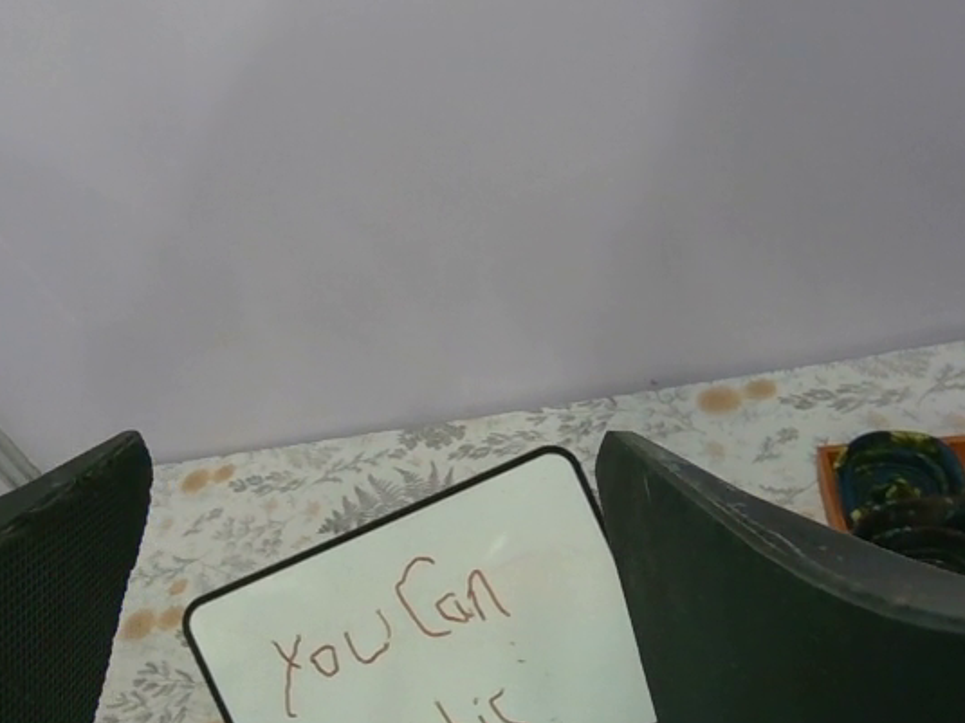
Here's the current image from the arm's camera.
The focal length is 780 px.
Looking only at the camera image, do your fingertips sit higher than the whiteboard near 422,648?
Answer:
yes
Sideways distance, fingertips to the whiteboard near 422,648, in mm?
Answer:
30 right
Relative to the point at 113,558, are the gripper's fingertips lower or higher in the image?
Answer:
higher
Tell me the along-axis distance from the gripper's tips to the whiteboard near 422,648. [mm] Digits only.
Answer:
107
